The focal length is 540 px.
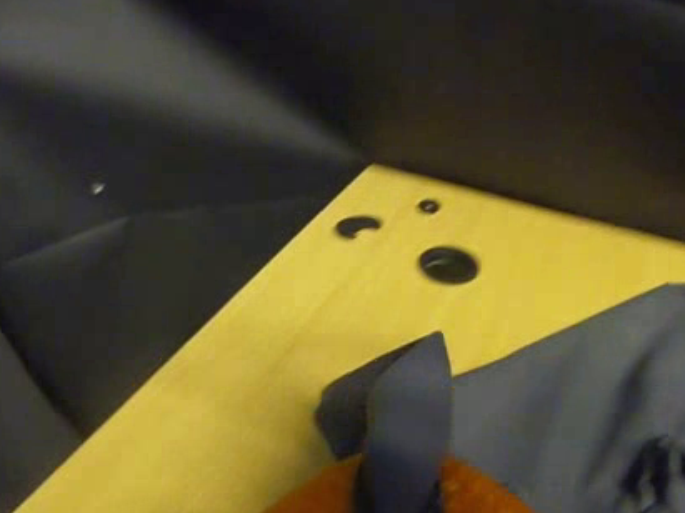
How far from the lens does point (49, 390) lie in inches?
23.90

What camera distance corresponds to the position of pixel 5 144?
1.572 ft

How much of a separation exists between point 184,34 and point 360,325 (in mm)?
364

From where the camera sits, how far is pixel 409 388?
0.537 ft

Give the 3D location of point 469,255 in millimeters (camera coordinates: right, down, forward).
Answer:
(113, 0, 469)

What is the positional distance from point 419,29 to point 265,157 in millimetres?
249

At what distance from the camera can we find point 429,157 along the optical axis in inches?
21.01

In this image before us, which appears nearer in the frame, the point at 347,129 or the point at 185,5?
the point at 185,5

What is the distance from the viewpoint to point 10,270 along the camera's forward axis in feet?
1.754

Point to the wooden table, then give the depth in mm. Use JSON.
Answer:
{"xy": [202, 415], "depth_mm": 348}

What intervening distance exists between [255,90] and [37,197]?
0.280 meters

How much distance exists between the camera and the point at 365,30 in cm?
41.8

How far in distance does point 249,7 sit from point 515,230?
35.0 centimetres

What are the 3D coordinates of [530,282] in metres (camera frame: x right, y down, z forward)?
(0.161, 0.027, 0.437)

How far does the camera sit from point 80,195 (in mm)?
552

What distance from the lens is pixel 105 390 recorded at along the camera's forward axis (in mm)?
659

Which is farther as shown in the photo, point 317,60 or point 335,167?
point 335,167
